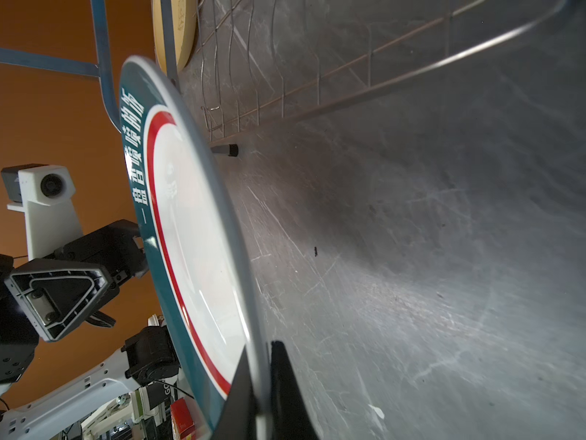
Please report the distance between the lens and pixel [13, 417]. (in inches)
13.4 in
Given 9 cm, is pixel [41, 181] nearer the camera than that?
Nope
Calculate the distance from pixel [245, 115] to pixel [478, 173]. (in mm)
245 mm
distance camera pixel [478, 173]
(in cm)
14.6 cm
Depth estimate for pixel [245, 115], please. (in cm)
30.2 cm
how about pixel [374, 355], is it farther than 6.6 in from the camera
Yep
